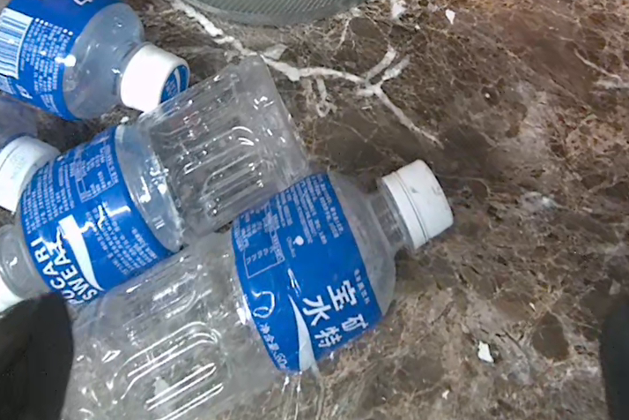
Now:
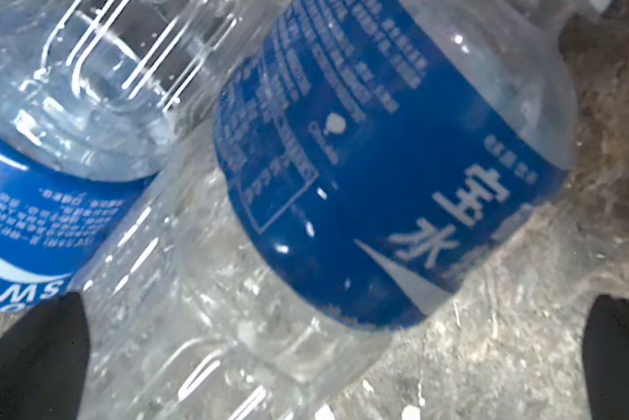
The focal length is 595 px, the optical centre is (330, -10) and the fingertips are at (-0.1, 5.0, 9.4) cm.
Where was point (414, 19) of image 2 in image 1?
[343, 212]
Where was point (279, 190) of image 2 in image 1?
[263, 262]
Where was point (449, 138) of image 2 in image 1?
[342, 265]
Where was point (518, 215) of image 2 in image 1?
[356, 321]
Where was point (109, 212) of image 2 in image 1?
[148, 259]
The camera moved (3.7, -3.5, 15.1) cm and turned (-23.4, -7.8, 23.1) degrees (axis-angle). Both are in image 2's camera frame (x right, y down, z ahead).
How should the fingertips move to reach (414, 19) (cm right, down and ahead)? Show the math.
In image 1: (343, 212)
Lens distortion: small, but non-square pixels can throw off triangulation
Depth by eye ≈ 10.0 cm
Right of the camera = (x − centre x) × depth ÷ focal length = (414 − 330) × 10.0 ÷ 595 = 1.4 cm
Down from the camera = (y − centre y) × depth ÷ focal length = (19 − (-10)) × 10.0 ÷ 595 = 0.5 cm
From the fingertips = (right, down, depth) − fingertips = (1.4, 0.5, 10.0) − (-0.1, 5.0, 9.4) = (1.5, -4.5, 0.6) cm
Between the fingers? no
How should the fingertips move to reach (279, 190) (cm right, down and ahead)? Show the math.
In image 1: (263, 262)
Lens distortion: small, but non-square pixels can throw off triangulation
Depth by eye ≈ 10.3 cm
Right of the camera ≈ -0.9 cm
Down from the camera ≈ 3.2 cm
From the fingertips = (right, down, depth) − fingertips = (-0.9, 3.2, 10.3) − (-0.1, 5.0, 9.4) = (-0.8, -1.8, 0.9) cm
Between the fingers? no
